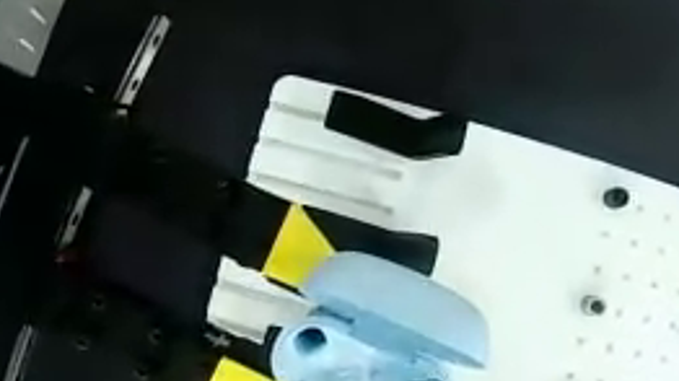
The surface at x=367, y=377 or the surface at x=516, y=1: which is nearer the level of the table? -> The surface at x=516, y=1.
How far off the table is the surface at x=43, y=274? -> 149 mm.
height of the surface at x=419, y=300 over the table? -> 163 mm.
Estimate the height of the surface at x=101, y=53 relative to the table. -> 0 mm.
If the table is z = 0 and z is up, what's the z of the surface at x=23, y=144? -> 158 mm.
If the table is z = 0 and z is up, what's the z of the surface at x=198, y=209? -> 145 mm.
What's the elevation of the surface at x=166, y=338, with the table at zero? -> 143 mm.
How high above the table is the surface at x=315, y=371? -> 150 mm.
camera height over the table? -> 288 mm.
